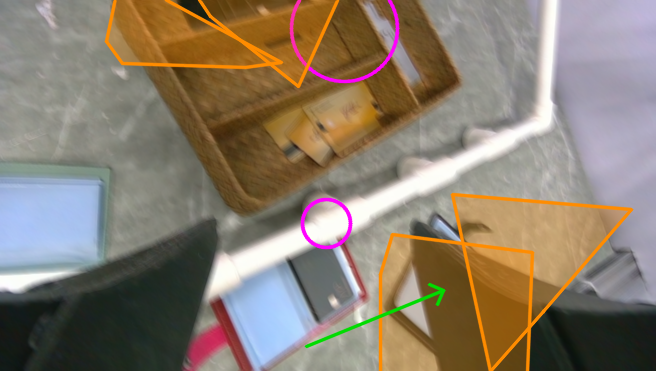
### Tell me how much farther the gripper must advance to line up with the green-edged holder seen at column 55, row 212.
Approximately 3.0 inches.

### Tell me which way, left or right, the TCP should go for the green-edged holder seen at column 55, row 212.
Left, judging by the image.

